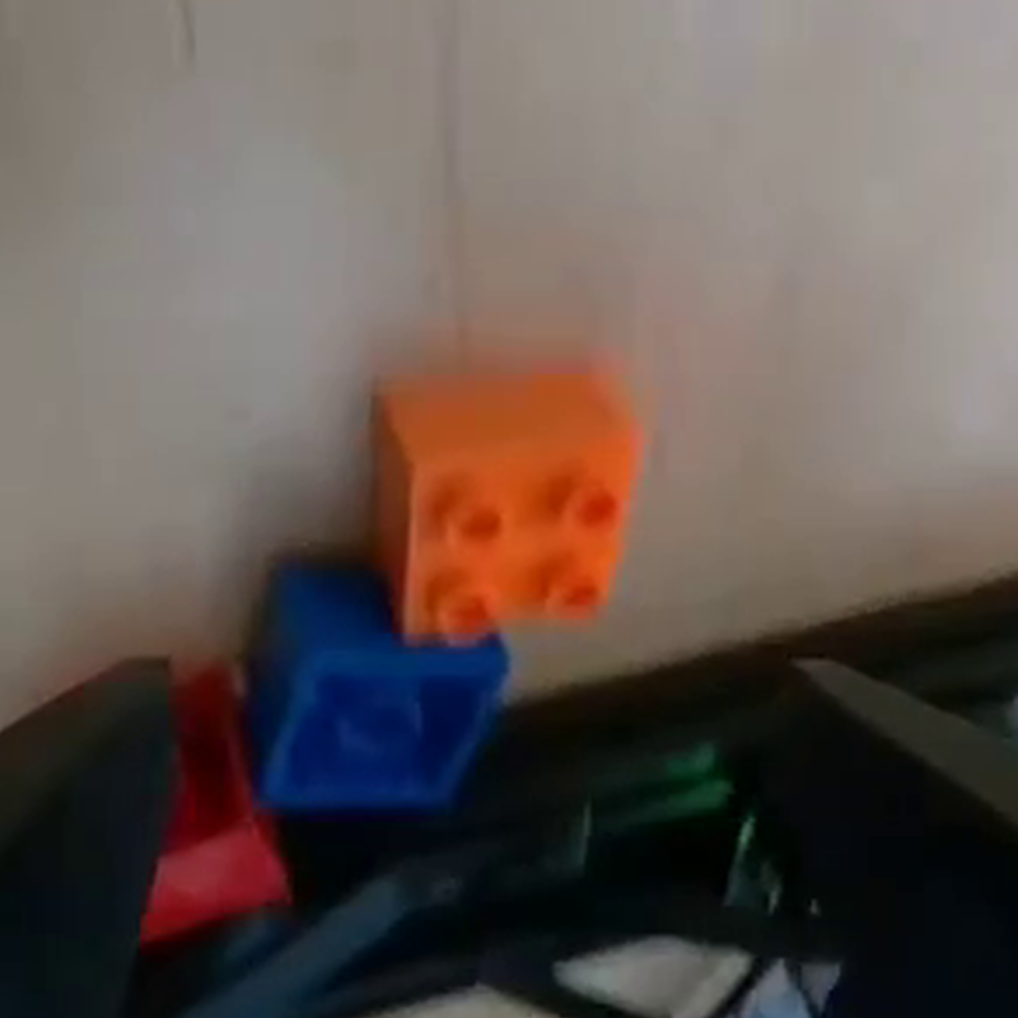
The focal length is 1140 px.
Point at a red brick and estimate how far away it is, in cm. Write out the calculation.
Location: (215, 816)
Endpoints: (212, 926), (244, 694)
Apparent size = √((244 - 212)² + (926 - 694)²) = 234 px
Physical size ≈ 3.5 cm
Distance from the camera = focal length × physical size / apparent size = 1140 × 3.5 / 234 = 17.1 cm
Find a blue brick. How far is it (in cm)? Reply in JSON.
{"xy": [372, 704], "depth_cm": 16.6}
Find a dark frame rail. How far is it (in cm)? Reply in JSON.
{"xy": [939, 631], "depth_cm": 21.0}
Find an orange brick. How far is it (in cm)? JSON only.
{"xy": [505, 495], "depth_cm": 14.7}
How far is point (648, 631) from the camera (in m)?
0.203
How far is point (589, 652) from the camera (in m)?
0.203
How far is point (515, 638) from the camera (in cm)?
19.6
